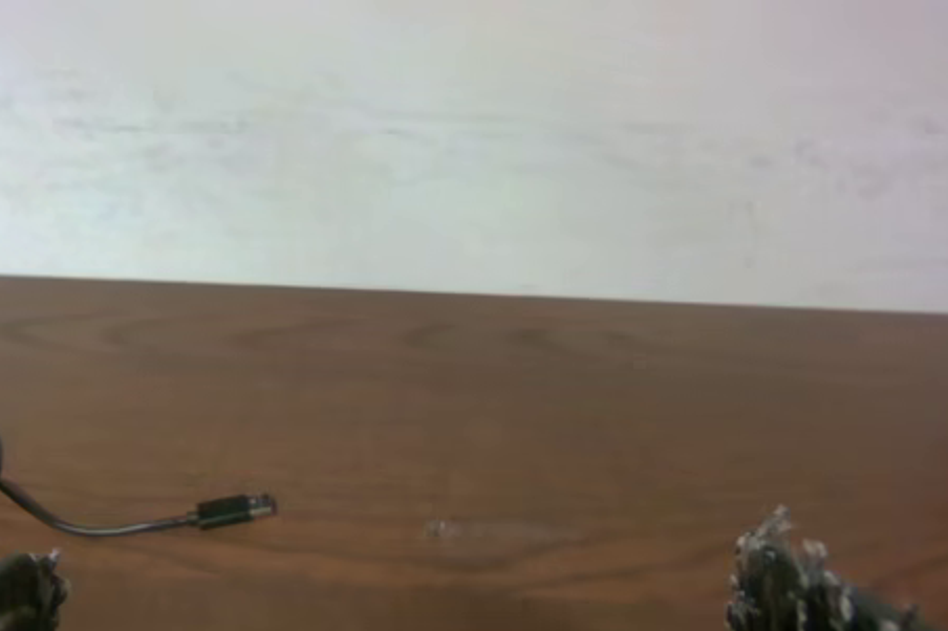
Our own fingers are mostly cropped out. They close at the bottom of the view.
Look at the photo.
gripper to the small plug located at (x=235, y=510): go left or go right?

left

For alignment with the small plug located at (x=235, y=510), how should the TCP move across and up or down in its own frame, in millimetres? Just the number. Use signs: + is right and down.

(-81, 151)

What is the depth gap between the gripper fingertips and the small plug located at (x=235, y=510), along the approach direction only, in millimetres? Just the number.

235

